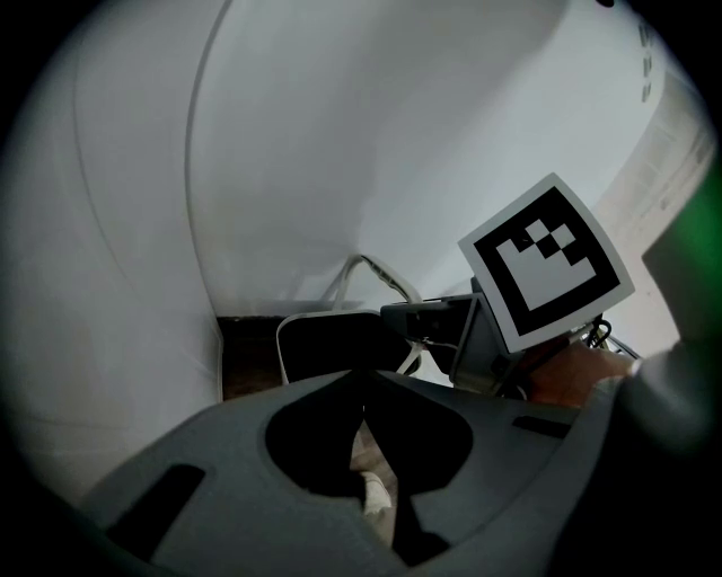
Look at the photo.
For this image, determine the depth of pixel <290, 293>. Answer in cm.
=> Close to 31cm.
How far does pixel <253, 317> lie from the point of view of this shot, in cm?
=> 34cm or so.
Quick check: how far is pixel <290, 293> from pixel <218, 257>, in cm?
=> Approximately 15cm.
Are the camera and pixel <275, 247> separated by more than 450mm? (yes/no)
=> No.
